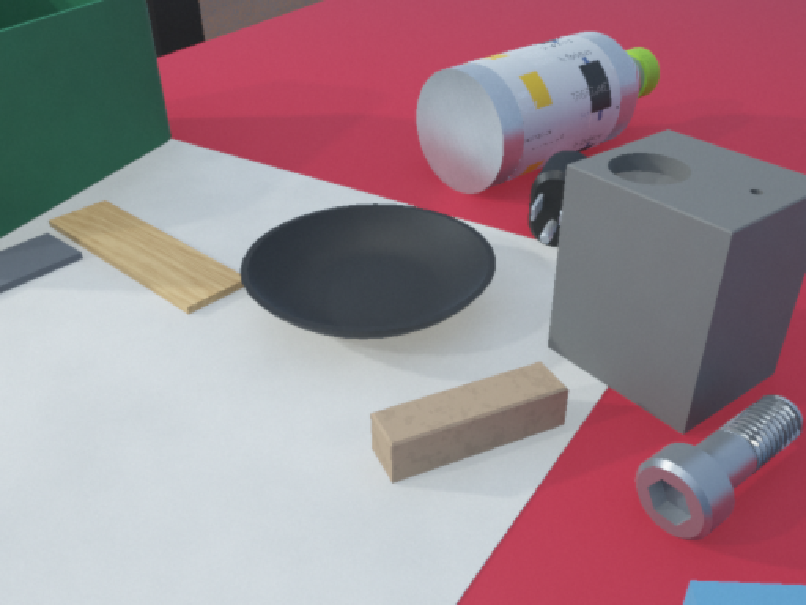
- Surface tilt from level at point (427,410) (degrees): 0
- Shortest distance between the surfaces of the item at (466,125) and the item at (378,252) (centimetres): 5.3
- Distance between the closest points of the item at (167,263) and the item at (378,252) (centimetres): 1.2
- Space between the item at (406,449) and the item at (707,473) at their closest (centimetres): 3.5
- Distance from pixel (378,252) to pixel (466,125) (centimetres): 9.1
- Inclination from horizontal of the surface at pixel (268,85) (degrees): 0
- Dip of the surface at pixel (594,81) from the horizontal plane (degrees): 57
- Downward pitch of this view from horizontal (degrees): 33
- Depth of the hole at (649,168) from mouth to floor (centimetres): 0.7
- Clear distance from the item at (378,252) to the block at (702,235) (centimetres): 2.6
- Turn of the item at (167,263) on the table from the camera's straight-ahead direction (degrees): 47
